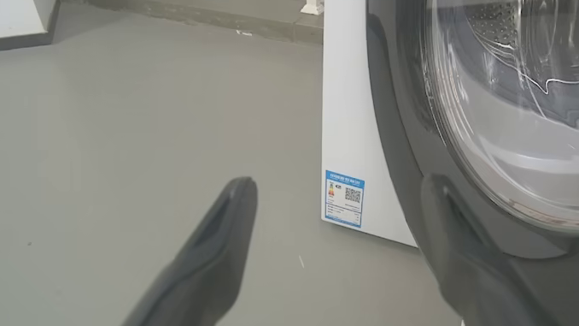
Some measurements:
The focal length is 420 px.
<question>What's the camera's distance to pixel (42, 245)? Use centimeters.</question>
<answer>Estimated at 69.2 cm.</answer>
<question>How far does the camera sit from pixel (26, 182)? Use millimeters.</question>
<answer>Looks like 796 mm.</answer>
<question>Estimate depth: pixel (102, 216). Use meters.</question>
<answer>Close to 0.739 m.</answer>
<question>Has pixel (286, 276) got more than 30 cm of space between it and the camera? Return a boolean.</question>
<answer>True</answer>
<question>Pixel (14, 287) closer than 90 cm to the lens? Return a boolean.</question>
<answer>True</answer>
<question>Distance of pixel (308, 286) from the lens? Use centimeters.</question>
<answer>64.2 cm, roughly.</answer>
